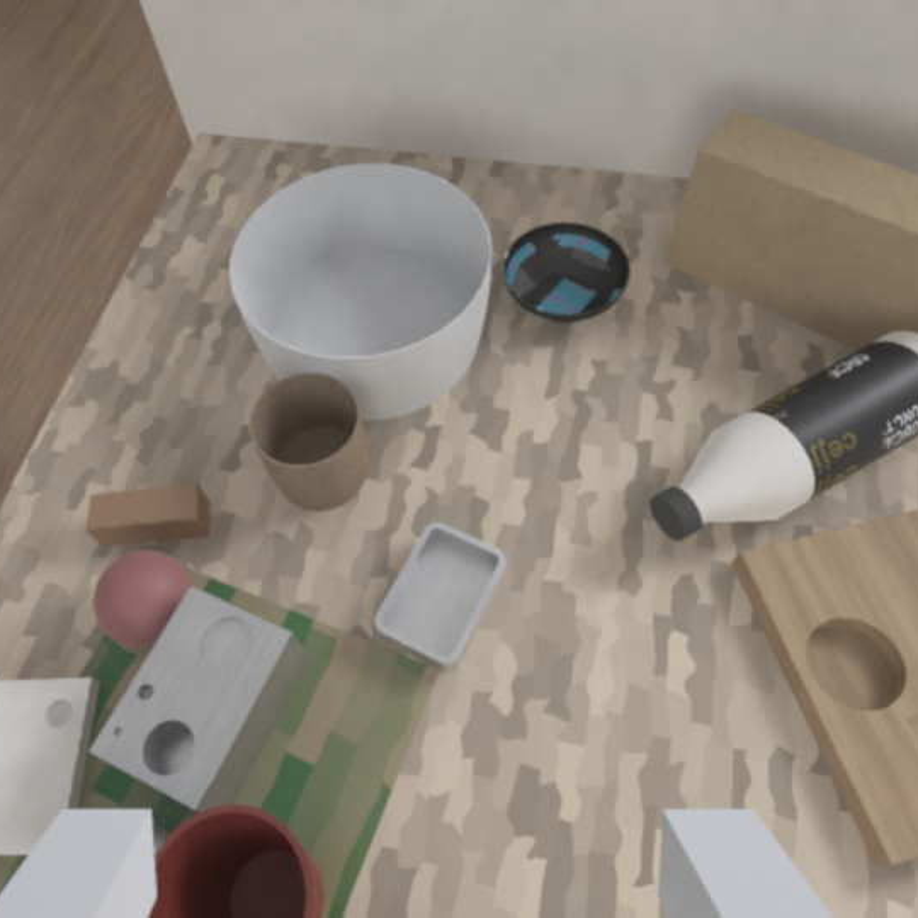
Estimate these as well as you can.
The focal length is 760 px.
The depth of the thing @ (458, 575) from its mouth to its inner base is 1.6 centimetres.
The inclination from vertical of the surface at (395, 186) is 2 degrees.
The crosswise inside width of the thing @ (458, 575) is 4.6 centimetres.
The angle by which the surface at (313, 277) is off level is 1 degree.
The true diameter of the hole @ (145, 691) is 0.8 centimetres.
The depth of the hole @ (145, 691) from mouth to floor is 0.7 centimetres.
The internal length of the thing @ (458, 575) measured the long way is 6.9 centimetres.
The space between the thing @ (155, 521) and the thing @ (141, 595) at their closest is 2.1 centimetres.
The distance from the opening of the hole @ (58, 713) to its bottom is 0.5 centimetres.
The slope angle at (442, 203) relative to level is 88 degrees.
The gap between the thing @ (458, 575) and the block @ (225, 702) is 4.4 centimetres.
